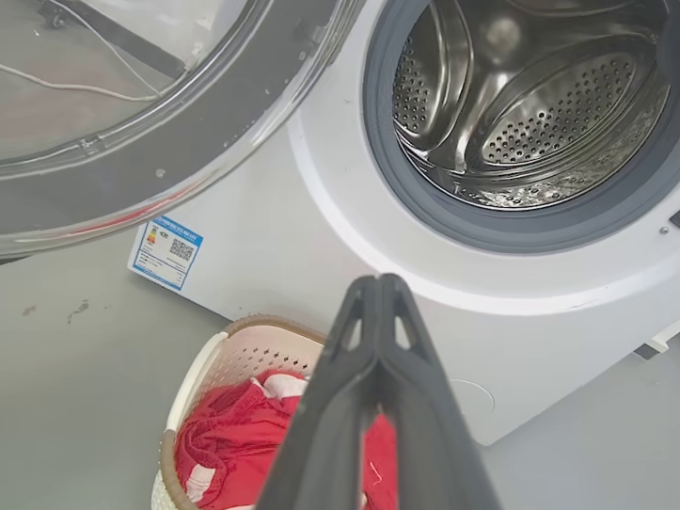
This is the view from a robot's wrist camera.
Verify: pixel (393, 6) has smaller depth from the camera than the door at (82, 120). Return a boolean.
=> false
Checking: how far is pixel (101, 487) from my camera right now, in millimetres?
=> 491 mm
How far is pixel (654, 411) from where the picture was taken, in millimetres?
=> 1077 mm
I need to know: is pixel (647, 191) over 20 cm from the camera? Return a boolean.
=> true
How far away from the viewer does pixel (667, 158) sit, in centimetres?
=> 42.3 cm
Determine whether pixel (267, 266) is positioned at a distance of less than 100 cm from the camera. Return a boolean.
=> true
